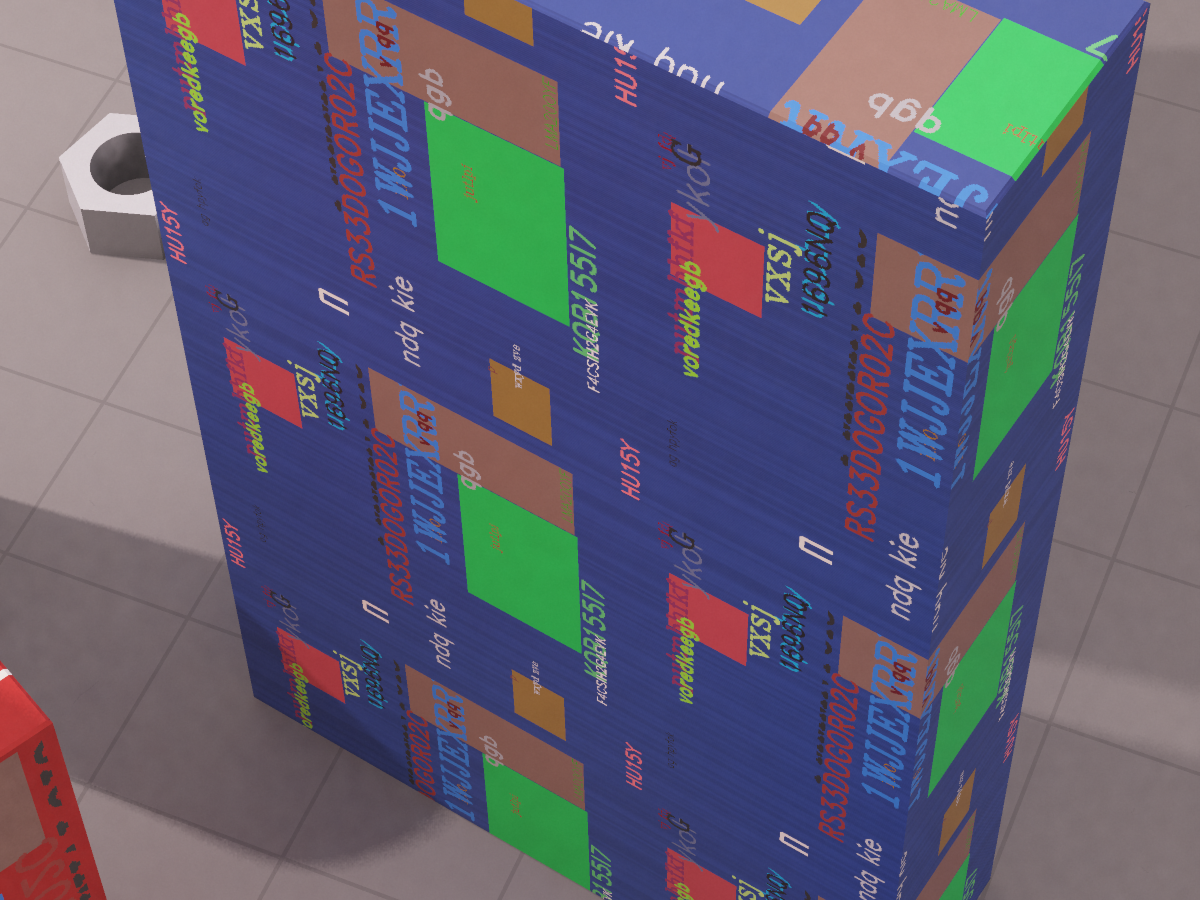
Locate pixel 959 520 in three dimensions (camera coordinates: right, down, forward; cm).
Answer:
(6.8, 1.3, 57.2)

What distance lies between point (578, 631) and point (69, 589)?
0.689ft

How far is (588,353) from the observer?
59.4 cm

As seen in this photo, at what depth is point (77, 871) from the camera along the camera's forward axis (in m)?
0.637

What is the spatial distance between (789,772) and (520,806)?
0.114 m

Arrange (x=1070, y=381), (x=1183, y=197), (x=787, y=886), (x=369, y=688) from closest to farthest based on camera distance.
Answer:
1. (x=1070, y=381)
2. (x=787, y=886)
3. (x=369, y=688)
4. (x=1183, y=197)

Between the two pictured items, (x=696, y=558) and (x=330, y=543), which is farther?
(x=330, y=543)

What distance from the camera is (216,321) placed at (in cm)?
67.3

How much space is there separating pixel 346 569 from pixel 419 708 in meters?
0.051

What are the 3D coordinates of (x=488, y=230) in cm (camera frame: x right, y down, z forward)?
(-2.1, -4.2, 58.3)

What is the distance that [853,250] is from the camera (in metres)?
0.521

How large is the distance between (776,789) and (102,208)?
317 mm

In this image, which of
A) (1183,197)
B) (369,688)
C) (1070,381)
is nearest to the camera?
(1070,381)

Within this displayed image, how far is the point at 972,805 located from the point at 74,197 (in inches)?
13.54

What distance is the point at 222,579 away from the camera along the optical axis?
0.835 metres

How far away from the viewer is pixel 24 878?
2.049 feet

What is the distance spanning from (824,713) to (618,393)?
3.58 inches

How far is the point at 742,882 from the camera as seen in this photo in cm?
72.1

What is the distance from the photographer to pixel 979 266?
505 millimetres

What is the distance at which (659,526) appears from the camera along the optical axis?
0.625 meters

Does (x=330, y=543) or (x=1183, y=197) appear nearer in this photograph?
(x=330, y=543)

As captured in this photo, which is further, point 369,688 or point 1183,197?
point 1183,197

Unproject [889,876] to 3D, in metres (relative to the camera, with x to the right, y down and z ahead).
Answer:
(0.065, 0.095, 0.676)
